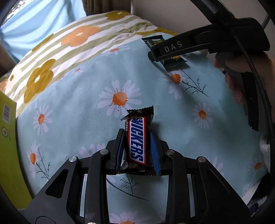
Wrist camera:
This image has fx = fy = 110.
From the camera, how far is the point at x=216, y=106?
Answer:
around 13.5 cm
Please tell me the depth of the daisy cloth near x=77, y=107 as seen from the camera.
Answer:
around 13.6 cm
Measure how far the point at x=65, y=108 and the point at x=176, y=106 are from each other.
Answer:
around 16.4 cm
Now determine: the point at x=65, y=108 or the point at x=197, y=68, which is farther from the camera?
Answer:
the point at x=197, y=68
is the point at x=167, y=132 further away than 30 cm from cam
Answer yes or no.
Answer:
no
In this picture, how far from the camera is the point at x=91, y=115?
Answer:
around 13.3 cm
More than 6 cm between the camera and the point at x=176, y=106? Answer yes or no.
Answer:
yes
